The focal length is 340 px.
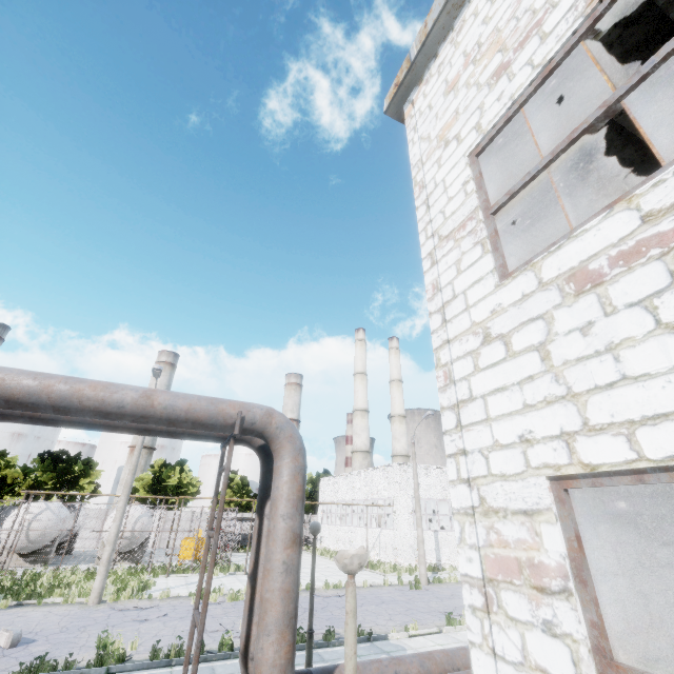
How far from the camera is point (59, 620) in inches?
484

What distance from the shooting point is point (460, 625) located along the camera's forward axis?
12.7 meters

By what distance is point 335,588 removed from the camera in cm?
1892

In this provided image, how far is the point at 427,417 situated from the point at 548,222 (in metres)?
19.0

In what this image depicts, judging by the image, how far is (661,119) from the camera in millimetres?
7098

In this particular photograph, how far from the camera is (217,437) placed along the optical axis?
6484mm

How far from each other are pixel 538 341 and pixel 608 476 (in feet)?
3.69

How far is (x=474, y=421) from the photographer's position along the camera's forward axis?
11.2ft

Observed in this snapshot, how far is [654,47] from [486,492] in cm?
847

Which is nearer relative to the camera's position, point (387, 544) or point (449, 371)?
point (449, 371)

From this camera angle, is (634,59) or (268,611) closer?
(268,611)

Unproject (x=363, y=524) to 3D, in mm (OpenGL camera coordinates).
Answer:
(2600, -18199, -32625)

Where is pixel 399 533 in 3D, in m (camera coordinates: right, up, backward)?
(5.11, -16.01, -27.47)

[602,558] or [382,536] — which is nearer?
[602,558]

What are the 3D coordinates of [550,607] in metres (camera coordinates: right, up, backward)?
(1.53, -1.94, -2.42)

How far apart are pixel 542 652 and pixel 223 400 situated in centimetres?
496

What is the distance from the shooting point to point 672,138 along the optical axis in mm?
7430

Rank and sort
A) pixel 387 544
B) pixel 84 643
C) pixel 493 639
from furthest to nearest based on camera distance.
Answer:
1. pixel 387 544
2. pixel 84 643
3. pixel 493 639

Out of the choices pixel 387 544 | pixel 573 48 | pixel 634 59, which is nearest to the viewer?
pixel 573 48

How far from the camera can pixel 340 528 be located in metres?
36.6

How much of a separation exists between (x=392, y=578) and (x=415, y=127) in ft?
85.8

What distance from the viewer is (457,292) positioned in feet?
13.4

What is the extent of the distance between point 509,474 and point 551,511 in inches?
16.7
